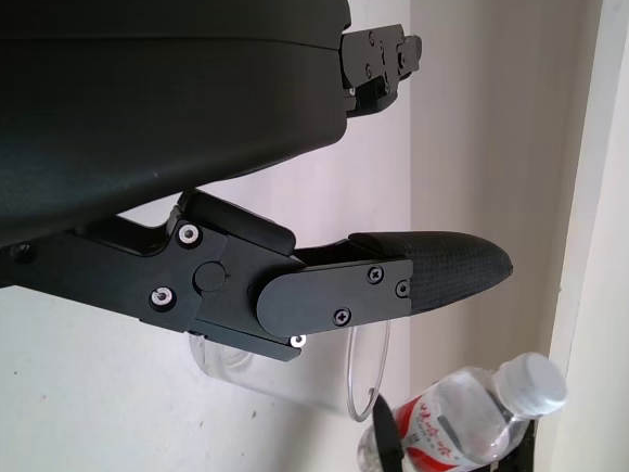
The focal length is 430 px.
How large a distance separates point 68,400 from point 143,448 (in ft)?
0.122

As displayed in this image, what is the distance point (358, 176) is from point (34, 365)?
20.8cm

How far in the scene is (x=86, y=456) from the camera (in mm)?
126

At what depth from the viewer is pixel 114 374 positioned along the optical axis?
0.132m

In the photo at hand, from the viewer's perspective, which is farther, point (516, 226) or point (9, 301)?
point (516, 226)

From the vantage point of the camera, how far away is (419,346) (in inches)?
16.79

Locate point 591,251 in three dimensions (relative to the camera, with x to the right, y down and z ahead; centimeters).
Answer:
(20.1, 1.1, 30.9)

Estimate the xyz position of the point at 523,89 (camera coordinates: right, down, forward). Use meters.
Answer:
(0.153, -0.108, 0.310)

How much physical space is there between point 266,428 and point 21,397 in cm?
12.3

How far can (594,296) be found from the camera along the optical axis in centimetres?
33.0

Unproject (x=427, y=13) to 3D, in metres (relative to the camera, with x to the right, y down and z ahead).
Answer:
(0.087, -0.170, 0.320)

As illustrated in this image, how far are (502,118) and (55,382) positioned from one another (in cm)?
32.8

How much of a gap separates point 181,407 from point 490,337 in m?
0.319

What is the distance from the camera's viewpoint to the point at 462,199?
0.362m

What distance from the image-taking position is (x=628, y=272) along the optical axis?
330 millimetres

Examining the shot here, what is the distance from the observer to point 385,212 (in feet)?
1.068

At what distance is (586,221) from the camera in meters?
0.302

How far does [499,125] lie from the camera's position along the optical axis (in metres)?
0.328

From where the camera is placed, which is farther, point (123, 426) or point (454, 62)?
point (454, 62)

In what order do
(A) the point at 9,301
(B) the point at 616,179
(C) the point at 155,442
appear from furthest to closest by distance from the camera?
(B) the point at 616,179 → (C) the point at 155,442 → (A) the point at 9,301

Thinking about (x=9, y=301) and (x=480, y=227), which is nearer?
(x=9, y=301)

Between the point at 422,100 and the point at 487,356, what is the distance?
0.243 meters

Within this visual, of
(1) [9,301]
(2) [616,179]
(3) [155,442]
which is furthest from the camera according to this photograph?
(2) [616,179]
